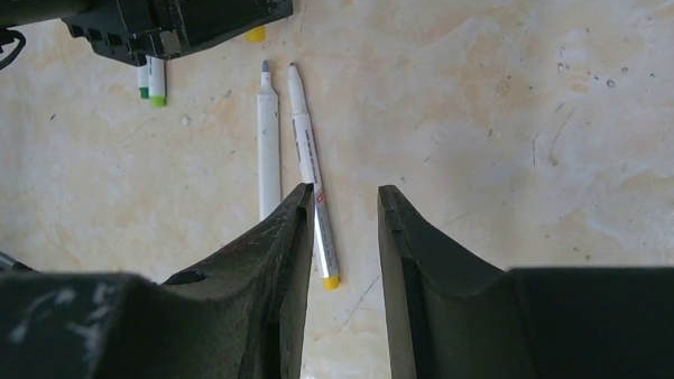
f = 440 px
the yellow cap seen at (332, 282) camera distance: 24.3 cm
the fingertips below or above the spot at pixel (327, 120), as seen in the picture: Below
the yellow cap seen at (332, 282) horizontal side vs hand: Left
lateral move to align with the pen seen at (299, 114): 2.9 cm left
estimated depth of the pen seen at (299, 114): 24.9 cm
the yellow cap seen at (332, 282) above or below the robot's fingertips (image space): Below
